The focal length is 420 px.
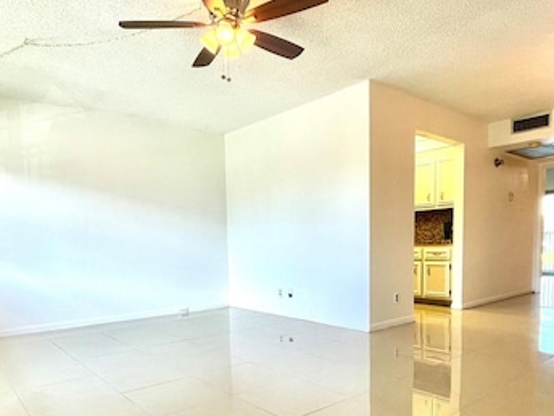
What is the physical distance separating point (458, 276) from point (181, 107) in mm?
4366

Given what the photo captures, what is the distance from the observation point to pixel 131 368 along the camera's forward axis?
127 inches

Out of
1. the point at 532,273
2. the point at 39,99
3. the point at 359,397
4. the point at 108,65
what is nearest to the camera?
the point at 359,397

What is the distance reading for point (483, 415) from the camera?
2.29m

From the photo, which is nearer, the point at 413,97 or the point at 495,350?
the point at 495,350

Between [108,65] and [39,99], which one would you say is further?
[39,99]

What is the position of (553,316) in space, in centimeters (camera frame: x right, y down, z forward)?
(344, 139, 516)

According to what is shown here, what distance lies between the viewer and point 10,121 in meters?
4.74

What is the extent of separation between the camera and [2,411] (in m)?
2.37

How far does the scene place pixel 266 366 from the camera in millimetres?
3265

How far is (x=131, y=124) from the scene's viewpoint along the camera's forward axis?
563 centimetres

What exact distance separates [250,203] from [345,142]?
1804 millimetres

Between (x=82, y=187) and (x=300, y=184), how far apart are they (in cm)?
267

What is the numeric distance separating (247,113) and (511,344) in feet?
13.1

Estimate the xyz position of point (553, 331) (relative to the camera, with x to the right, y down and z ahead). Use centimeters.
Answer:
(294, 134, 438)

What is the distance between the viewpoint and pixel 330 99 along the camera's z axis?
507 cm

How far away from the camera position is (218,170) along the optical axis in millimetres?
6470

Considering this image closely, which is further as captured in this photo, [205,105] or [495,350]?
[205,105]

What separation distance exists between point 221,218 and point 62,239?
2.29 m

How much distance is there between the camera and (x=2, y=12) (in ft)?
10.2

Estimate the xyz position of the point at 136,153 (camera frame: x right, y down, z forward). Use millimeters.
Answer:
(-1866, -656, 5627)

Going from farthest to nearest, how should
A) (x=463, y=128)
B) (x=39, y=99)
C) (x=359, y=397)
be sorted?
(x=463, y=128) > (x=39, y=99) > (x=359, y=397)

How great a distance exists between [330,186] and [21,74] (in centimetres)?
334
